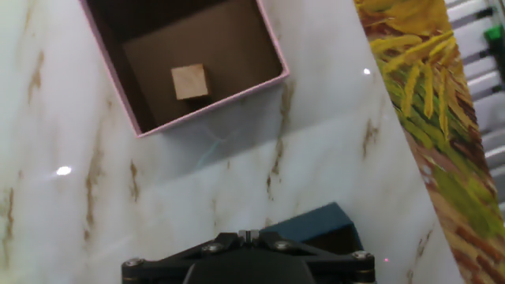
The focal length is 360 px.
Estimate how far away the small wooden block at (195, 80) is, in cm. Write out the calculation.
True span ≈ 3.2 cm
Endpoints: (174, 84), (207, 79)
Span in the image = √((207 − 174)² + (84 − 79)²) = 33 px
Depth = focal length × true span ÷ span in the image = 360 × 3.2 ÷ 33 = 34.9 cm
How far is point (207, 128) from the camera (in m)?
0.378
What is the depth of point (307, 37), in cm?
37.1
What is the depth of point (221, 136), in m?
0.379
